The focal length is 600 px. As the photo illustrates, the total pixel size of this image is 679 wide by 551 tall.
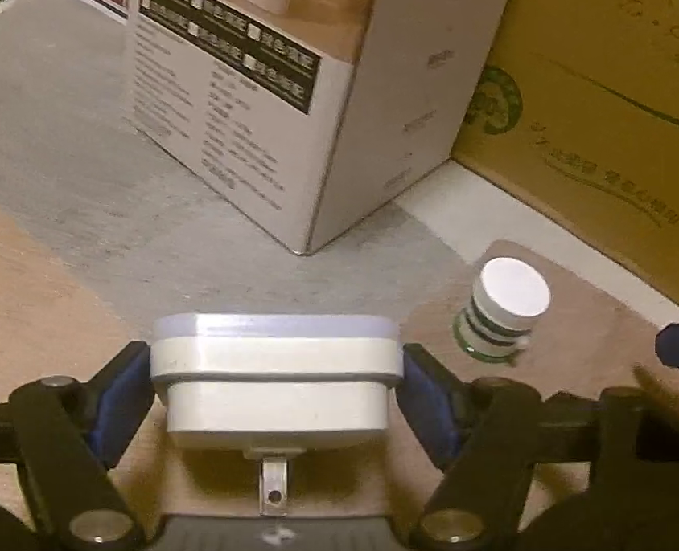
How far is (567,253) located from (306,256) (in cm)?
14.6

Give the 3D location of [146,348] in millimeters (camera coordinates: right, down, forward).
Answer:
(-45, 18, 136)

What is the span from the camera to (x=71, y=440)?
3.18 inches

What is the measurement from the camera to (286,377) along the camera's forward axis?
0.434 feet

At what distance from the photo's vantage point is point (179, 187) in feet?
0.886

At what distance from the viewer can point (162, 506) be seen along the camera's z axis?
0.169 meters

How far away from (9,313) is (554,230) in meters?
0.274

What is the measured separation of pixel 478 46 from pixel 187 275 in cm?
17.4

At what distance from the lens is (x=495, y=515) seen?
67 millimetres

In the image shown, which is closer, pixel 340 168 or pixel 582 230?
pixel 340 168

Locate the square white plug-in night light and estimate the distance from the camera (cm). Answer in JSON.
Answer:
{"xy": [276, 383], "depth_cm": 13.3}

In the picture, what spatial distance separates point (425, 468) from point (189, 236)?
0.446 ft

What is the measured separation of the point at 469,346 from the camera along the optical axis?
9.57 inches

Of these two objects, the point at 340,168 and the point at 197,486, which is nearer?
the point at 197,486

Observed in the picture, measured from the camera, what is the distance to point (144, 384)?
0.132m

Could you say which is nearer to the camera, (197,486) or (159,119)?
(197,486)

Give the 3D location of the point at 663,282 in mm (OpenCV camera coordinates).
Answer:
(181, 8, 300)

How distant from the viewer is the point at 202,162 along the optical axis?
0.269 m
